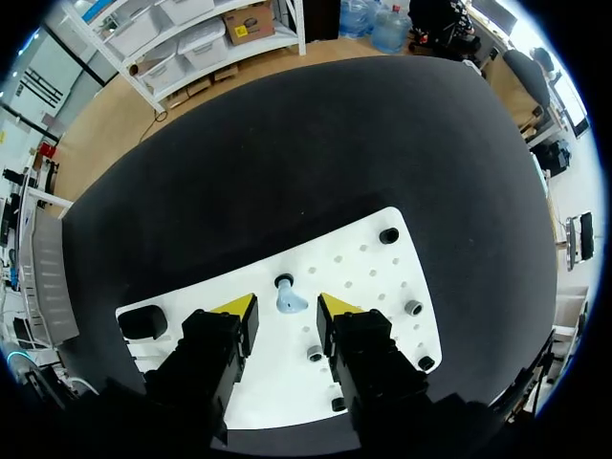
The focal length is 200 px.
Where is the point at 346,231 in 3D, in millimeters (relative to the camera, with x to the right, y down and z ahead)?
(37, 6, 141)

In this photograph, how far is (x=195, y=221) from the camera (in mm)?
159

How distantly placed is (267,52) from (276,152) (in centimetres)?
161.4

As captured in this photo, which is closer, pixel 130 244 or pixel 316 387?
pixel 316 387

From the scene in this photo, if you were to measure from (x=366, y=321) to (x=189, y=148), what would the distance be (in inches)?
7.98

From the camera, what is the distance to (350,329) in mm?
77

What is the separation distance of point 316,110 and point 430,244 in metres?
0.156

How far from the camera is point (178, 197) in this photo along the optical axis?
6.46 inches

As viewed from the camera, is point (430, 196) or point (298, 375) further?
point (430, 196)

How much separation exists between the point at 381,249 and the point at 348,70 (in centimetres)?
19.6

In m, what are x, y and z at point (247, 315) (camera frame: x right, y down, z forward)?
(-0.022, 0.044, 0.087)

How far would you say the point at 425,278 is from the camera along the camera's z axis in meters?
0.136

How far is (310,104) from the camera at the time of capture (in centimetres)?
16.9

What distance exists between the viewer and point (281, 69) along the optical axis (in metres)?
1.095

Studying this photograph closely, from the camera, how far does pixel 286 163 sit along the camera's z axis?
6.30 inches

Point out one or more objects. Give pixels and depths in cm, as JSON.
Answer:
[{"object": "earbud", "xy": [290, 302], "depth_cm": 10.4}]

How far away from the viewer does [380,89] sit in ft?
0.550

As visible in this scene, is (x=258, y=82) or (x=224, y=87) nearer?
(x=258, y=82)
